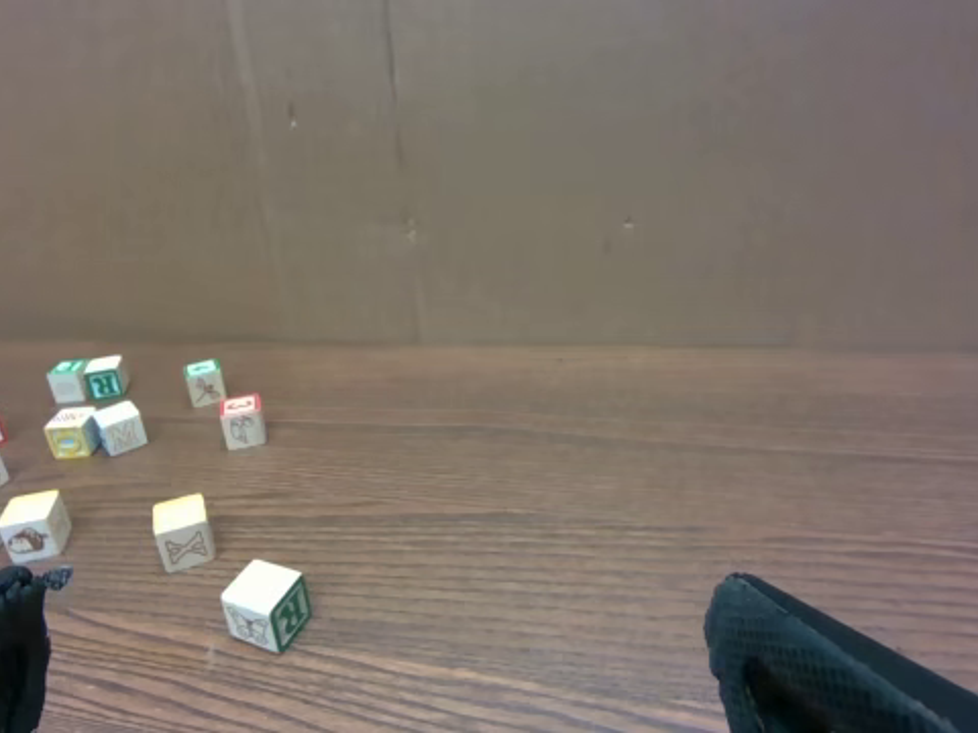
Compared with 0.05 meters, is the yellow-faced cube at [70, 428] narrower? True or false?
true
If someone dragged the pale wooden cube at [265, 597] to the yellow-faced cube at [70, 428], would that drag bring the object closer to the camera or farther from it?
farther
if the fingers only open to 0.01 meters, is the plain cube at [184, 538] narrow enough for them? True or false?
false
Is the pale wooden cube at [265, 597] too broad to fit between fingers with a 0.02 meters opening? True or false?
true
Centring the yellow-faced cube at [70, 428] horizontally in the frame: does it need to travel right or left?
right
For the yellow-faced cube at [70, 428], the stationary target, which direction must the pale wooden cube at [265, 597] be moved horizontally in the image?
left
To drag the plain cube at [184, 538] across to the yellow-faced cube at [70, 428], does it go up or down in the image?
up
